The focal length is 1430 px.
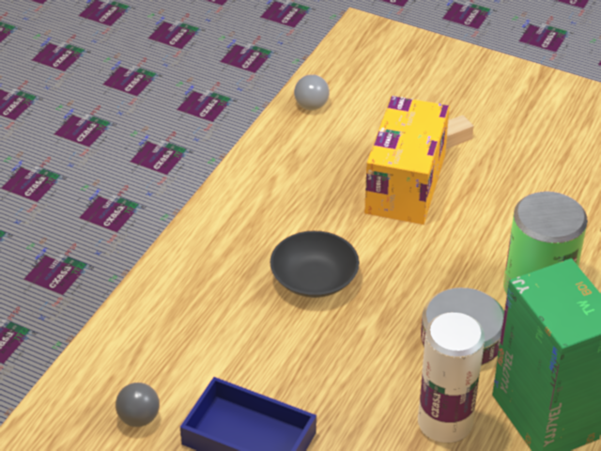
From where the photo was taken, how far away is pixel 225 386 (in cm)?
138.8

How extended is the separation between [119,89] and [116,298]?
1265mm

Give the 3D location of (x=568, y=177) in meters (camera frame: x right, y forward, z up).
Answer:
(0.307, 1.641, 0.055)

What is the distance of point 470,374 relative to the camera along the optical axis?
51.19 inches

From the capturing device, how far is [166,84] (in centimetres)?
272.8

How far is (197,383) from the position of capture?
1.421 meters

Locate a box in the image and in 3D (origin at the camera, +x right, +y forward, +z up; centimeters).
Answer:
[551, 358], at (22.1, 126.3, -11.7)

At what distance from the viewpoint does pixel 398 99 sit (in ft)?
5.313

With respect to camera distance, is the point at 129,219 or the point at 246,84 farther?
the point at 246,84

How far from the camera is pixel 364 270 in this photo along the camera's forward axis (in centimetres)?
153.4

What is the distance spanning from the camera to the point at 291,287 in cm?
150.6

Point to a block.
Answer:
[458, 132]

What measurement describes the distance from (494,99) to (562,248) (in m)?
0.366

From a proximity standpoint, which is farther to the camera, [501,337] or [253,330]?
[253,330]

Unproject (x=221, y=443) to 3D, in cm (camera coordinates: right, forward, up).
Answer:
(-7.4, 133.5, -20.2)

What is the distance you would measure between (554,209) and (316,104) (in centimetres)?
37.3

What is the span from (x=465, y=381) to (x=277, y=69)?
153.7 cm

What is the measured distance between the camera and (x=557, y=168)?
1651mm

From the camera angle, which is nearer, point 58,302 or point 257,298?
point 257,298
